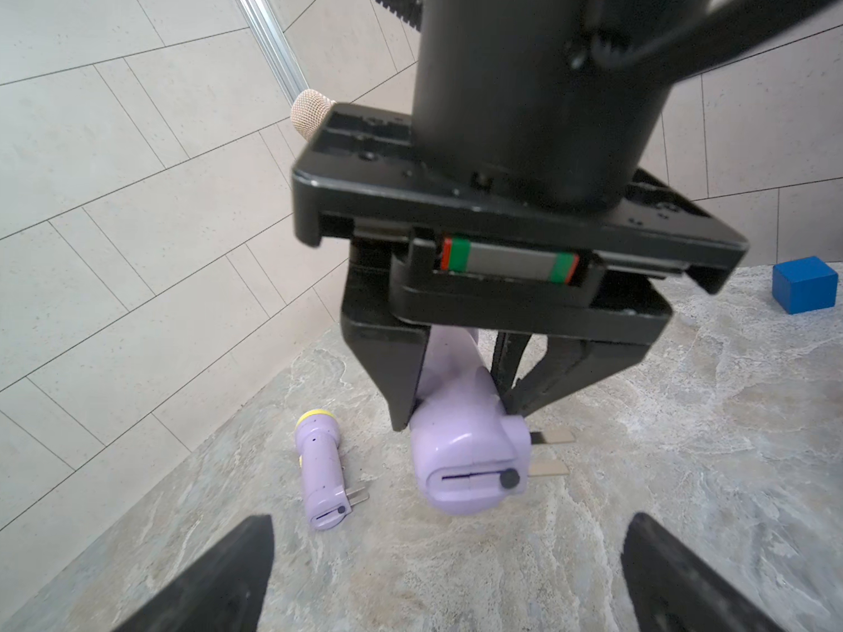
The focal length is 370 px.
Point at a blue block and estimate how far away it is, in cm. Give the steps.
Pixel: (803, 280)
Edge pixels: (800, 259), (810, 310)
Apparent size = √((810 − 800)² + (310 − 259)²) = 52 px
Physical size ≈ 4.0 cm
Depth = focal length × physical size ÷ apparent size = 370 × 4.0 ÷ 52 = 28.5 cm
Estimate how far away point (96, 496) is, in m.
0.49
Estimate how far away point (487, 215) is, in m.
0.08
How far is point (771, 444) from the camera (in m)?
0.24
